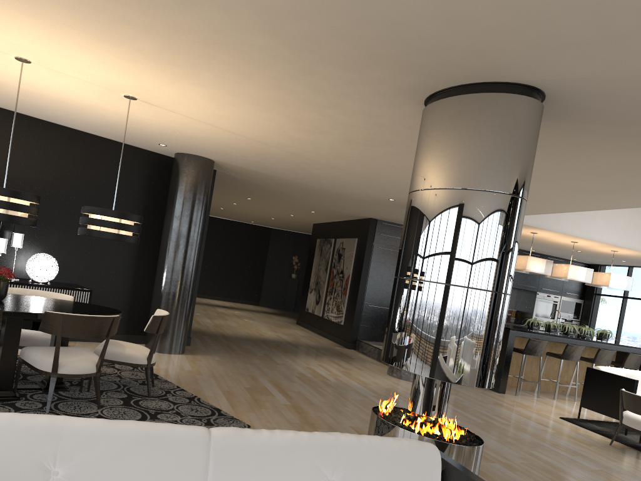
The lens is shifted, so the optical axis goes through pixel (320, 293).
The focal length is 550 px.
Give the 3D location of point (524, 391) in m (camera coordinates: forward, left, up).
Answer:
(9.55, -3.53, -1.70)

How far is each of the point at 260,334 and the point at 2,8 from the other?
8.34m

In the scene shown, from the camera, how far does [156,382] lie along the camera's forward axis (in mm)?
5819

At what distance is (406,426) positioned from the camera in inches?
143

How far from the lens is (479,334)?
3.35 metres

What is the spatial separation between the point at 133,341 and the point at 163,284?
3.43 feet

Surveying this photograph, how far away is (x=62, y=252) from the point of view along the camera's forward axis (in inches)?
281

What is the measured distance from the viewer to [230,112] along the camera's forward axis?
503 centimetres

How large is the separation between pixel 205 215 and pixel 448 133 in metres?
4.86

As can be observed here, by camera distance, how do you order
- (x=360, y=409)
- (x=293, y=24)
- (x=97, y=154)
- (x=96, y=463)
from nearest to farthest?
(x=96, y=463), (x=293, y=24), (x=360, y=409), (x=97, y=154)

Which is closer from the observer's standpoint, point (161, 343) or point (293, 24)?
point (293, 24)

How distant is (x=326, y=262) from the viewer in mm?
13314

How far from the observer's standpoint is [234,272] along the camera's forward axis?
18.7m

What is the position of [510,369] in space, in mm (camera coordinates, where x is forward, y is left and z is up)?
(9656, -3320, -1333)

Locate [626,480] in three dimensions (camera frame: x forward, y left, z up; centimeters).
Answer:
(512, -283, -173)

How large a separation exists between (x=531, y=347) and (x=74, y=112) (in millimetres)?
7344

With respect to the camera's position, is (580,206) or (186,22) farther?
(580,206)

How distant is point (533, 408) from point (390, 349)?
5.26 m

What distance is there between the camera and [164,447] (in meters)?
1.89

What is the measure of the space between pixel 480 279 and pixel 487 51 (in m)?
1.27

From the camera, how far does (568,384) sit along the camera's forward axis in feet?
33.2

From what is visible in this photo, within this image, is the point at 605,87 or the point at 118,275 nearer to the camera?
the point at 605,87

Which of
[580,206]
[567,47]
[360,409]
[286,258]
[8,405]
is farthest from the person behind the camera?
[286,258]
